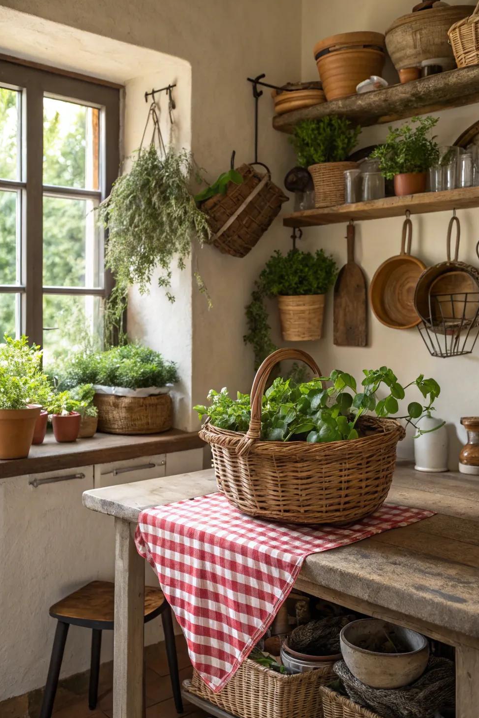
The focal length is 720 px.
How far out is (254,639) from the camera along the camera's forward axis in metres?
1.54

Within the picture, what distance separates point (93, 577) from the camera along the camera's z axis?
257 cm

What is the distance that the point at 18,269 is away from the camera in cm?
283

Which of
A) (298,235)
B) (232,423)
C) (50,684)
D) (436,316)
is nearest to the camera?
(232,423)

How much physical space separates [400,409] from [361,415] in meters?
0.97

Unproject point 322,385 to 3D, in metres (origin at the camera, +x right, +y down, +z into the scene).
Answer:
(0.22, 0.07, 1.89)

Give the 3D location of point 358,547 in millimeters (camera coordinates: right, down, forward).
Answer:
(256, 404, 1529)

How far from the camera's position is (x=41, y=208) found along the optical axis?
9.38 ft

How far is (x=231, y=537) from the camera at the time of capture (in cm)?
157

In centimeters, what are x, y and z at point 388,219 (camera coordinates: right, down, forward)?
(59, -55, 283)

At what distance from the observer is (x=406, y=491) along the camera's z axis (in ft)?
6.93

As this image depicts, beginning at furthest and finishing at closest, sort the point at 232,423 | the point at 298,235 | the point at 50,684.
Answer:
the point at 298,235 → the point at 50,684 → the point at 232,423

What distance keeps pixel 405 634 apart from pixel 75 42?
2.31m

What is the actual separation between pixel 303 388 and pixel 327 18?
2.04m

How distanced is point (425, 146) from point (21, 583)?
2.04m

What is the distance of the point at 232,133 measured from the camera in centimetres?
294

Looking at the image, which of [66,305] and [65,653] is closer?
[65,653]

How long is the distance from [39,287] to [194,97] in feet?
3.16

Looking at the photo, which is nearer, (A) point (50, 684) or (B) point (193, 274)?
(A) point (50, 684)

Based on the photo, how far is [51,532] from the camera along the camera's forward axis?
8.04 feet

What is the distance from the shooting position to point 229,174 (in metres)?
2.71

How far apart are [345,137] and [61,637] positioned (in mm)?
2092
